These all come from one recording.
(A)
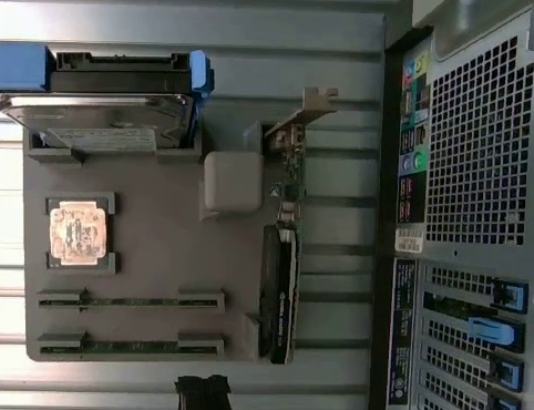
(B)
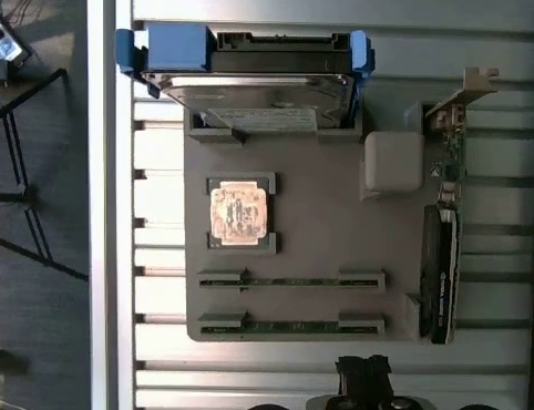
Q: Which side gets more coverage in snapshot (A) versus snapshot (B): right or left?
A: right
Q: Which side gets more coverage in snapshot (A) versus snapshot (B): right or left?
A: right
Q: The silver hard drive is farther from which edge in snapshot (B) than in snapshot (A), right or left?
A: left
